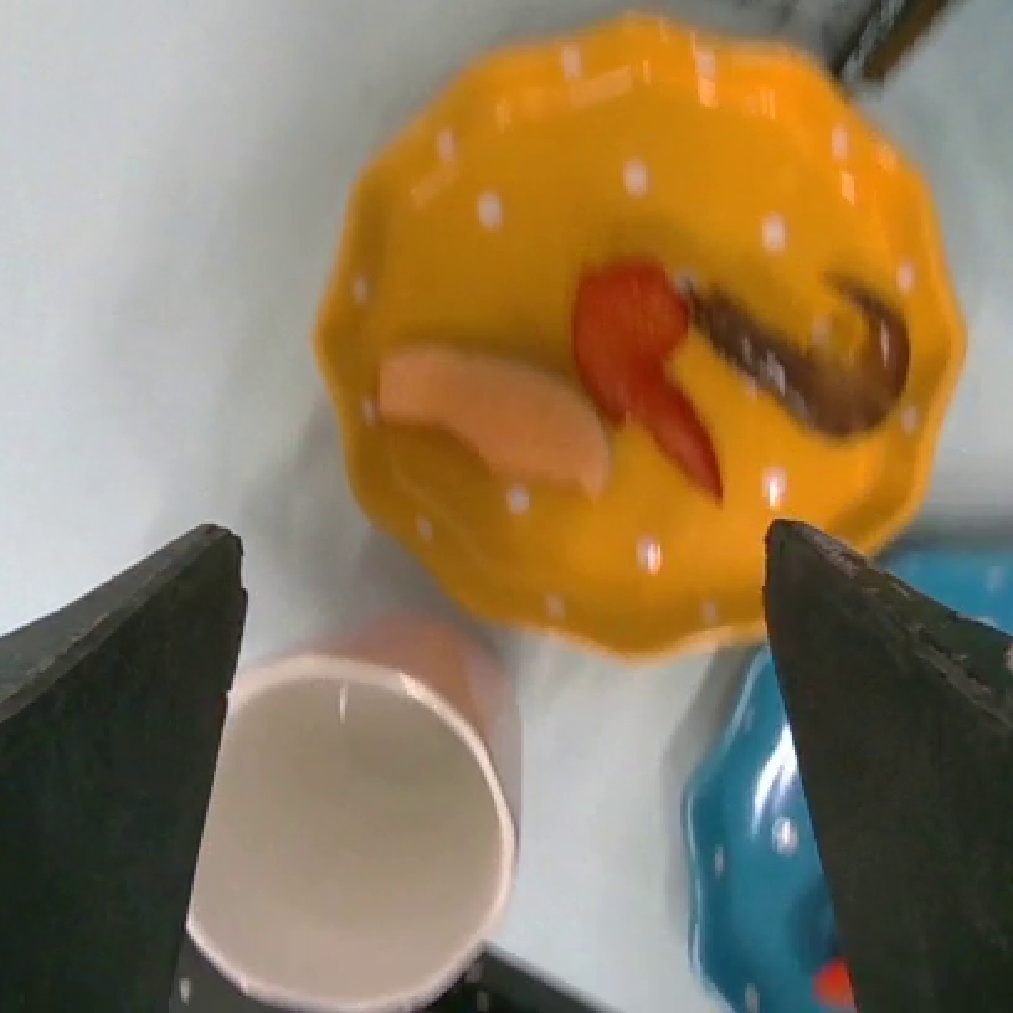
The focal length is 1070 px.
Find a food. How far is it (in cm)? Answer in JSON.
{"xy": [470, 393], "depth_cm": 33.7}
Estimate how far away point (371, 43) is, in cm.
35.6
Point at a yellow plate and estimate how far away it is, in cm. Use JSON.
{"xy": [639, 137], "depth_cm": 33.9}
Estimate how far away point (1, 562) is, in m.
0.365
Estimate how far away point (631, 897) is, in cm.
35.1
